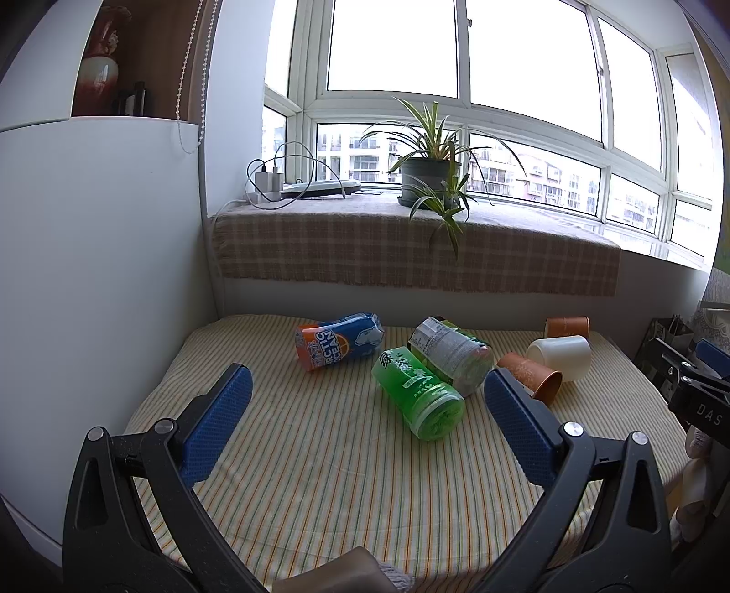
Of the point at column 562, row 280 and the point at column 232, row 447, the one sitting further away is the point at column 562, row 280.
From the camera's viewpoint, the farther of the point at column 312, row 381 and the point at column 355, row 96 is the point at column 355, row 96.
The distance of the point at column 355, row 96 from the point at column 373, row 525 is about 135.9cm.
